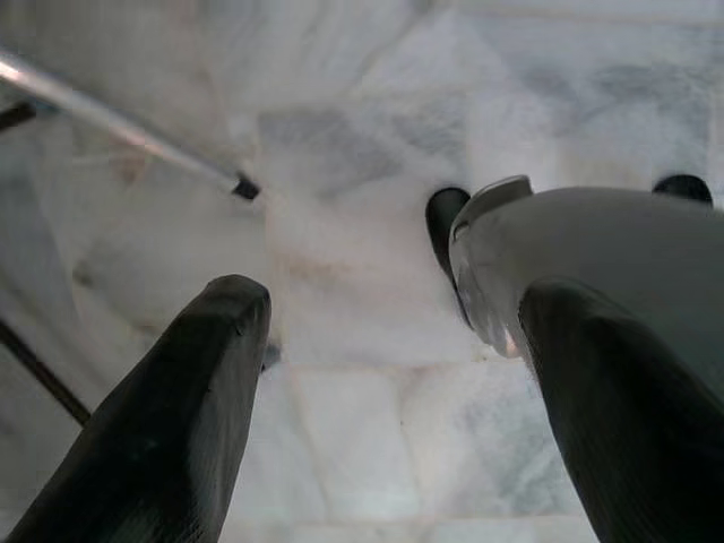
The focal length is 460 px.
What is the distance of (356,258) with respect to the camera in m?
0.61

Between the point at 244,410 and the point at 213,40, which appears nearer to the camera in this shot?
the point at 244,410

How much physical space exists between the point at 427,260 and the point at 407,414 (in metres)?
0.22

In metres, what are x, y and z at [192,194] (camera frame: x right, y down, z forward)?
(-0.239, -0.107, 0.616)

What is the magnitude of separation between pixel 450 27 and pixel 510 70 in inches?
3.47

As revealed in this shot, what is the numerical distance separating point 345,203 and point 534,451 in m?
0.43

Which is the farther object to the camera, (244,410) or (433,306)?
(433,306)

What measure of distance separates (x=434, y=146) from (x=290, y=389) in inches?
15.47

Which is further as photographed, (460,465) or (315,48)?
(460,465)

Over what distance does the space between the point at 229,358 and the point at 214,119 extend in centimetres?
59.3

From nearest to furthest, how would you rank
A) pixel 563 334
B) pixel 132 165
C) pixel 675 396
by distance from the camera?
pixel 675 396
pixel 563 334
pixel 132 165

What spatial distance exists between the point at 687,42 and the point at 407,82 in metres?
0.32

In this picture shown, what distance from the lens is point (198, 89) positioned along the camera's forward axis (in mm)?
588

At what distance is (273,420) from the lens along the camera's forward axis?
675 mm

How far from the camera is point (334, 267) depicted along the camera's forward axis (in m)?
0.62

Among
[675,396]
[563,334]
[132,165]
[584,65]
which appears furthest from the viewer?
[132,165]

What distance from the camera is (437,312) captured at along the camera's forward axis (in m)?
0.61

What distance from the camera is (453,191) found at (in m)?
0.58

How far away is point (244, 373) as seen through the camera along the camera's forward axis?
0.08 metres

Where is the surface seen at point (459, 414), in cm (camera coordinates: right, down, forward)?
(12.7, 19.9, 64.0)

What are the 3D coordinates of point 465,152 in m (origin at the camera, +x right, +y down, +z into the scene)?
(0.120, -0.150, 0.569)

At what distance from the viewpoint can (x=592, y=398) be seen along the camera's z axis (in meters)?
0.07

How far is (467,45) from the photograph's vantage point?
54.4 centimetres
